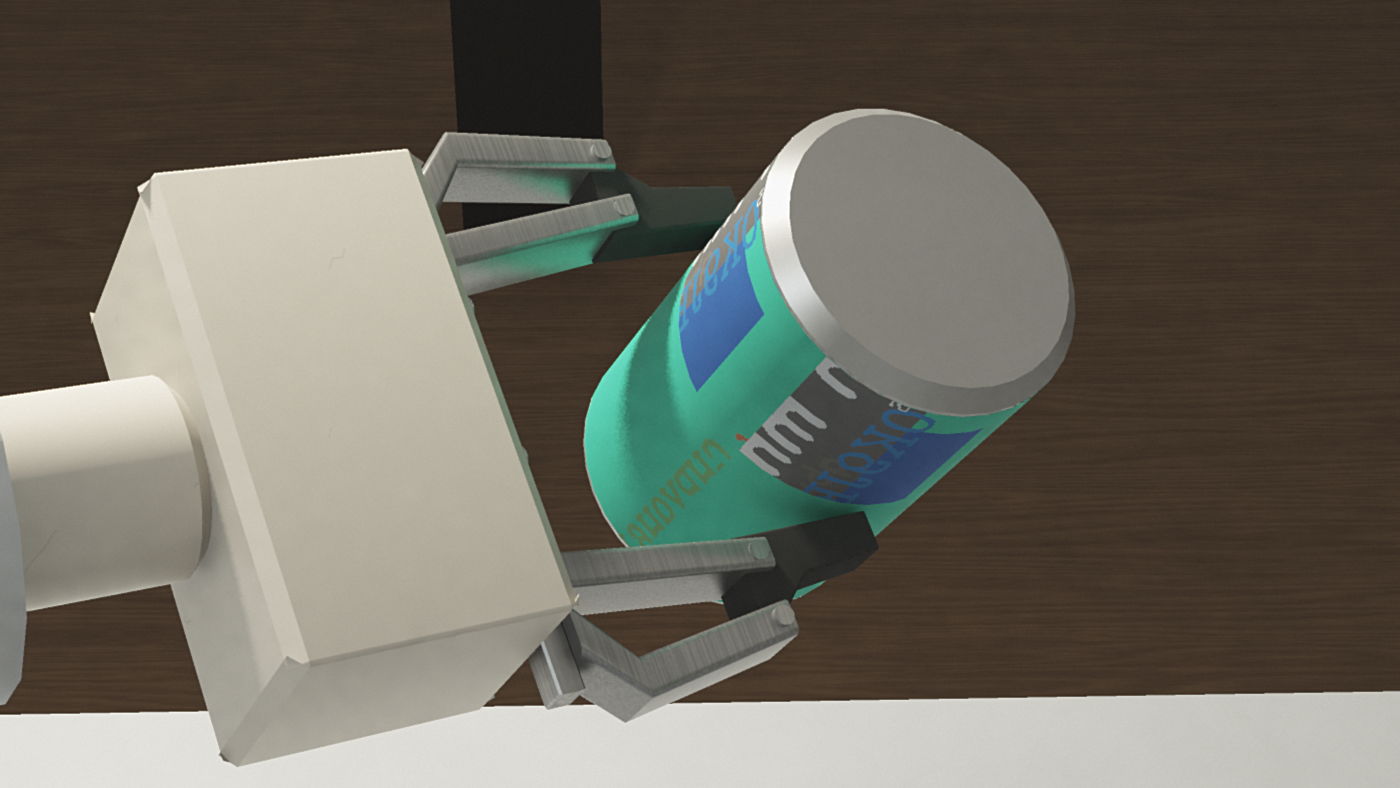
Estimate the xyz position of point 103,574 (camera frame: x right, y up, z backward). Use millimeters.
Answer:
(-110, -33, -419)

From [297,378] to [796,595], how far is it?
0.160 meters

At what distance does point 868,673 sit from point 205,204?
1378mm

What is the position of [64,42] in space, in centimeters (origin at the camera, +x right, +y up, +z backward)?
(-75.5, 41.8, -270.2)

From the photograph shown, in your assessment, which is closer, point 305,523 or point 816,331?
point 305,523

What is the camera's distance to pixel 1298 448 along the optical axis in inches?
79.84

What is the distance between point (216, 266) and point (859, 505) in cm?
14.9

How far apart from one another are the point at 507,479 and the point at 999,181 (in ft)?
0.427

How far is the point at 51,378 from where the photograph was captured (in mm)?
2109

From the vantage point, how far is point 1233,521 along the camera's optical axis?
1.939 meters

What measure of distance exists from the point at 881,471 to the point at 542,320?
1.729m

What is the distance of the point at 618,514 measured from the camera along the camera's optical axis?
0.531 metres

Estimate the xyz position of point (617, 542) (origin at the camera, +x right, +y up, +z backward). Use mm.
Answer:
(-69, -125, -1909)

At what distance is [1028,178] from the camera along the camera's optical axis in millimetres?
2438

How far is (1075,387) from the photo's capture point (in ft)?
6.911

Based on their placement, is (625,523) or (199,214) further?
(625,523)

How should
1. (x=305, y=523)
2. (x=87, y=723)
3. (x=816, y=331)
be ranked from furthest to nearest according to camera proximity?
(x=87, y=723), (x=816, y=331), (x=305, y=523)

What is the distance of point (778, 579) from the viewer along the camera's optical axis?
1.569 feet

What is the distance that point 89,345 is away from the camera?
2156 millimetres

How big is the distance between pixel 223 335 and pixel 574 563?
0.084 metres

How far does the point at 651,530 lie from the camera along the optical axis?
52.5 cm

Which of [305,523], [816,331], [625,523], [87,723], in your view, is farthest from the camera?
[87,723]
